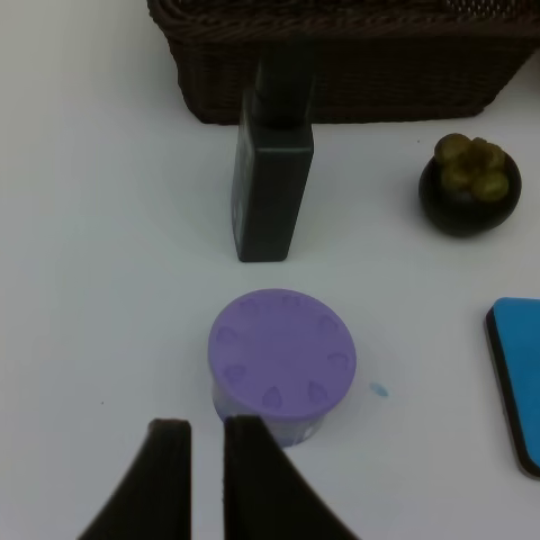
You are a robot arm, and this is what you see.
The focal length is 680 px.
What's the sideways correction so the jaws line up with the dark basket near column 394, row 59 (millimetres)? I'd say 137 millimetres to the right.
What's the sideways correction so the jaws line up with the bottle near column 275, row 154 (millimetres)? I'd say 44 millimetres to the right.
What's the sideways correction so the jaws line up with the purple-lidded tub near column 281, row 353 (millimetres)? I'd say 45 millimetres to the right.
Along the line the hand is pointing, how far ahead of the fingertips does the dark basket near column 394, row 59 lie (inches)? 15.0 inches ahead.
